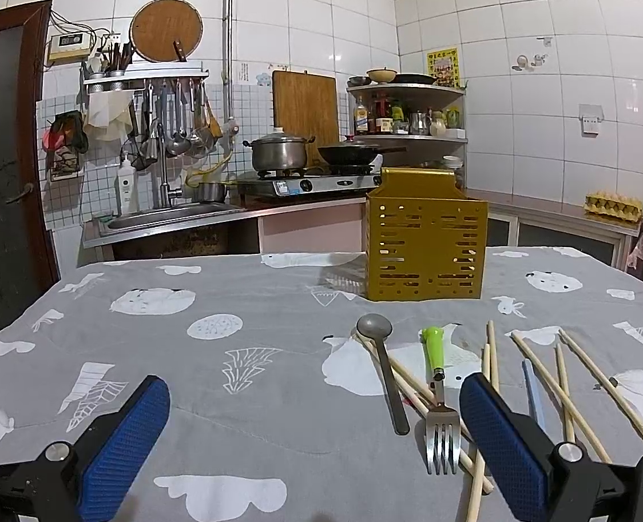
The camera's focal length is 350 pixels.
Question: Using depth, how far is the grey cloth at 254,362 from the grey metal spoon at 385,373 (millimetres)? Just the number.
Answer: 116

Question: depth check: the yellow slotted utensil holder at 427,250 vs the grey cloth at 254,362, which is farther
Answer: yellow slotted utensil holder

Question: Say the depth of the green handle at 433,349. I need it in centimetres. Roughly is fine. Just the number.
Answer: 31

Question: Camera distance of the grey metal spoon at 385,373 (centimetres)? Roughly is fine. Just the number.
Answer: 28

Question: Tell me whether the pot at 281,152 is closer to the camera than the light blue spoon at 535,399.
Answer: Nope

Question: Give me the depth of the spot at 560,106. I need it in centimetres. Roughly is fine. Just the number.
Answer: 148

